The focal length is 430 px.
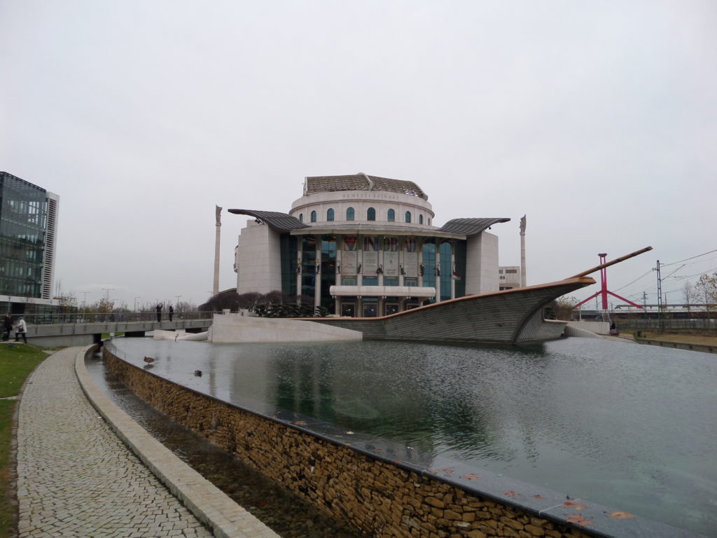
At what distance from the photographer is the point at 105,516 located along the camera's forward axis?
4230 mm

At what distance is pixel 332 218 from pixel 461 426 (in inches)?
1858

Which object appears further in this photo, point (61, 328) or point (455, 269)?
point (455, 269)

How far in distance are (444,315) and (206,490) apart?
76.1ft

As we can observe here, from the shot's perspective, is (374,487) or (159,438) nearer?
(374,487)

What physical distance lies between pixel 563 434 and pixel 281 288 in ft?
151

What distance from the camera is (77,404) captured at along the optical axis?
30.5 feet

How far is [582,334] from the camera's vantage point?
139ft

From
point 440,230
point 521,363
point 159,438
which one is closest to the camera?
point 159,438

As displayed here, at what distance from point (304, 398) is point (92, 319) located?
24.4m

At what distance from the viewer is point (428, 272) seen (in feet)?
171

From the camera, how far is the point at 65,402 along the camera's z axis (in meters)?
9.48

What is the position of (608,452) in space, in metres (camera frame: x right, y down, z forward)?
(3.86, 2.84, 6.68)

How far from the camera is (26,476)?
16.9 feet

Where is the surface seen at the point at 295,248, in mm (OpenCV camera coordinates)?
(-7561, -2492, 52125)

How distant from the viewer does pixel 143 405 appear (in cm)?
1106

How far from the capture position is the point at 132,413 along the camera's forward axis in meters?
10.2

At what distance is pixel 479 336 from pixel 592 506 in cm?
2357

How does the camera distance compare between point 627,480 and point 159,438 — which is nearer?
point 627,480

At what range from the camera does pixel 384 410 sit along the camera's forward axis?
9508 millimetres

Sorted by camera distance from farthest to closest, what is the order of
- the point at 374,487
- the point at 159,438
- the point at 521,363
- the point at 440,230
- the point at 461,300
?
the point at 440,230 > the point at 461,300 > the point at 521,363 > the point at 159,438 > the point at 374,487

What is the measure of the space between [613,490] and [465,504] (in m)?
3.02

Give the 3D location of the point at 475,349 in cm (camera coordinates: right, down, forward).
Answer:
(626, 428, 2306)
